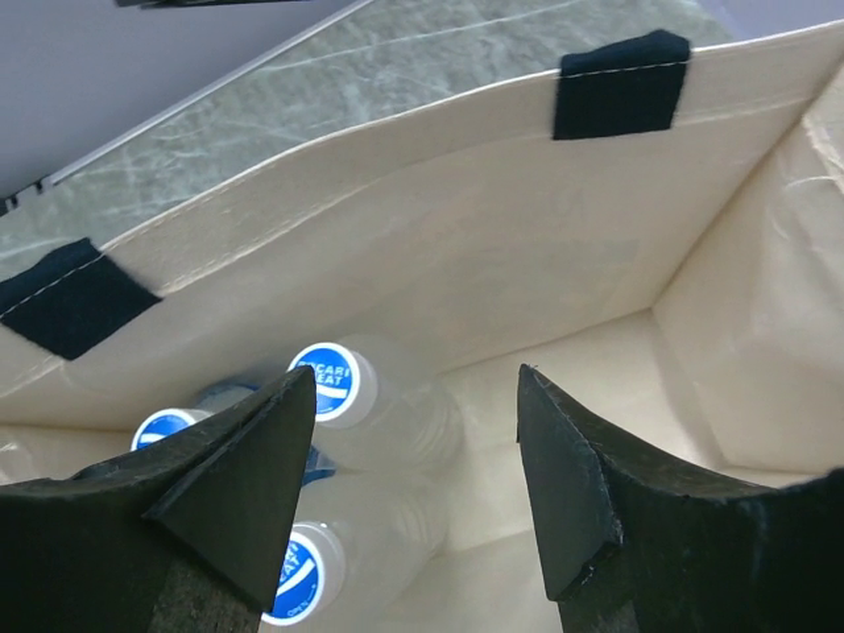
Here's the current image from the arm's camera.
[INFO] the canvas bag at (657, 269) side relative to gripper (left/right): right
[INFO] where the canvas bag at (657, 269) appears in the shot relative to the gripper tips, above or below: above
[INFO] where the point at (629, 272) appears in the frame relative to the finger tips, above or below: above
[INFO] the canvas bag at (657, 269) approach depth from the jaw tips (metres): 0.13
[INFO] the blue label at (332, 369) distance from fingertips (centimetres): 5
